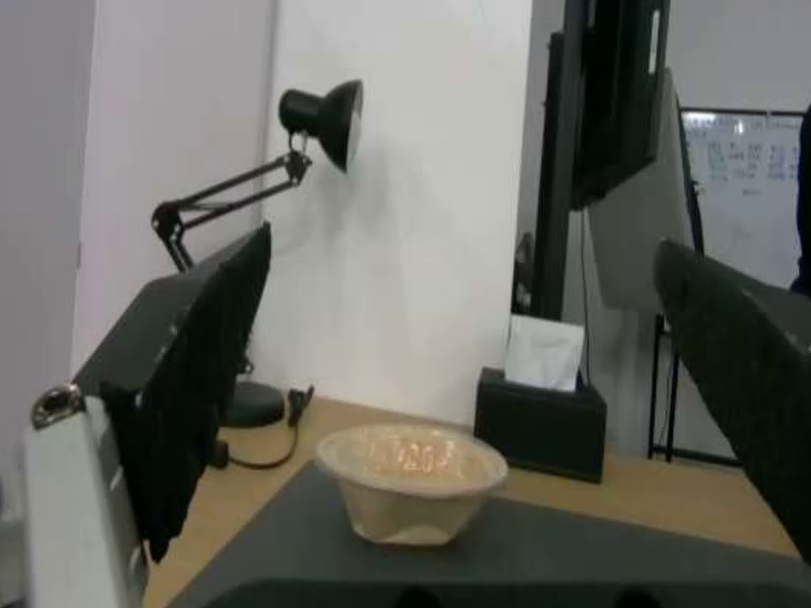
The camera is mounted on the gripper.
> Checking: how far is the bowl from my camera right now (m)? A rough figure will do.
0.51
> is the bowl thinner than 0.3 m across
Yes.
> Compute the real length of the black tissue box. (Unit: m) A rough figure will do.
0.20
